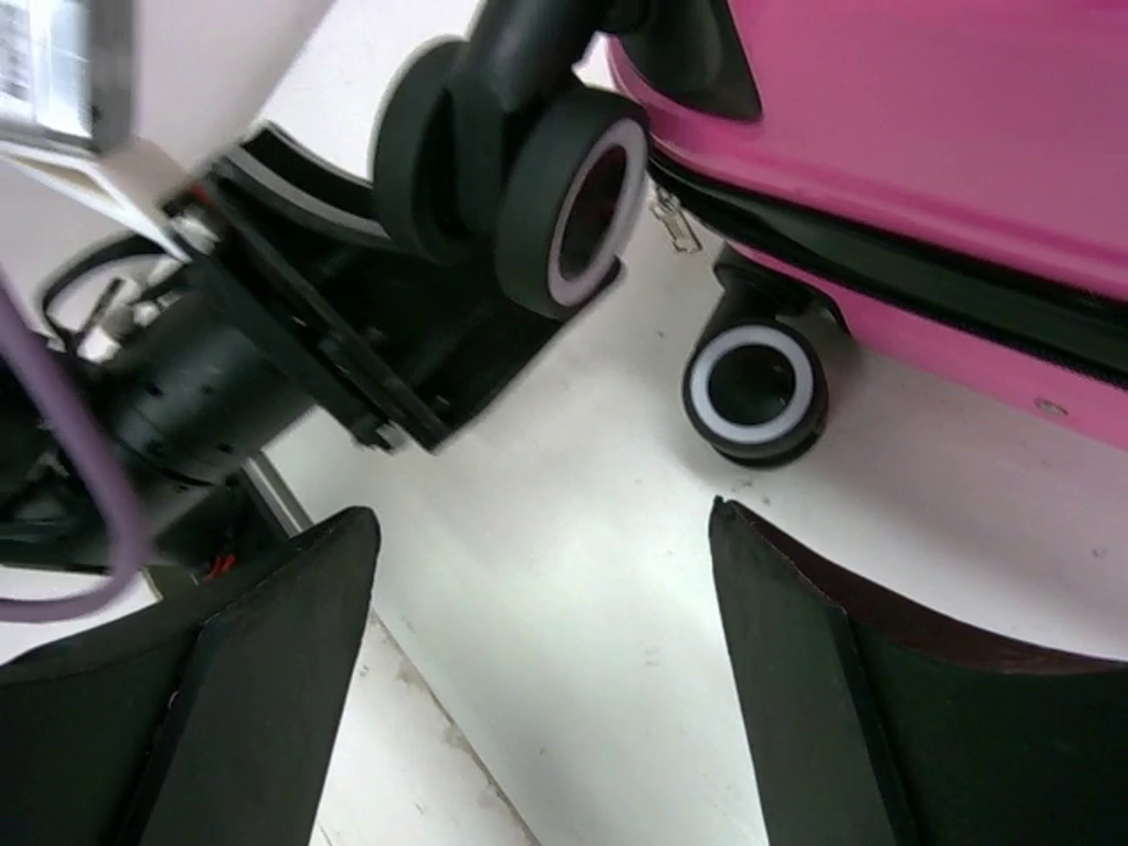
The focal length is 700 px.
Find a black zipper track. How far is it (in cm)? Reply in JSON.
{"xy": [1067, 326], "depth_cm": 15.7}
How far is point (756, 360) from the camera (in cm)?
27.2
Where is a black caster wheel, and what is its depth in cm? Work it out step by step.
Location: (577, 184)
Edge pixels: (532, 311), (611, 94)
Size in pixels = sqrt((611 - 532)**2 + (311 - 94)**2) = 231 px
Real size ~ 5.7 cm
Distance = focal length * real size / size in pixels = 700 * 5.7 / 231 = 17.3 cm
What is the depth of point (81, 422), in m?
0.199
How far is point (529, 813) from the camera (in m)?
0.313
